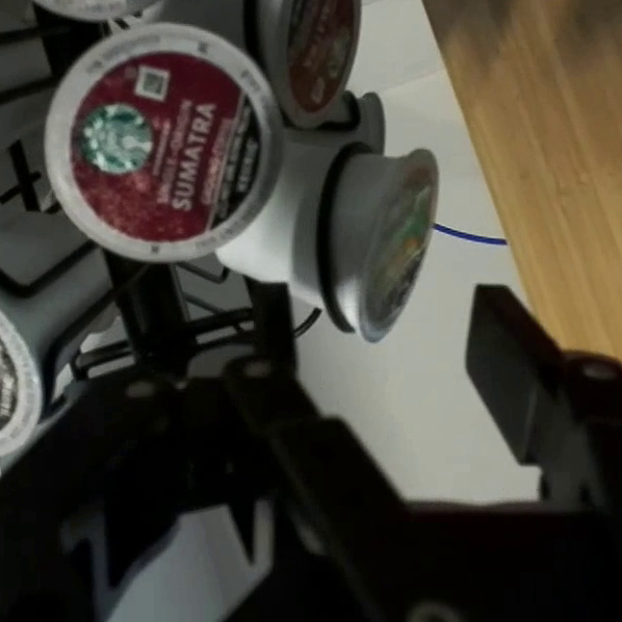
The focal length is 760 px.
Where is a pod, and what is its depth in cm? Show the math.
Position in the image: (165, 131)
Opposite edges: (132, 257), (194, 29)
Span in pixels = √((194 − 132)² + (257 − 29)²) = 236 px
Real span ≈ 5.1 cm
Depth = focal length × real span ÷ span in pixels = 760 × 5.1 ÷ 236 = 16.4 cm
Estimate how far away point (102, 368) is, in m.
0.22
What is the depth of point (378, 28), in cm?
90.7
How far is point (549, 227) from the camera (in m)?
0.30
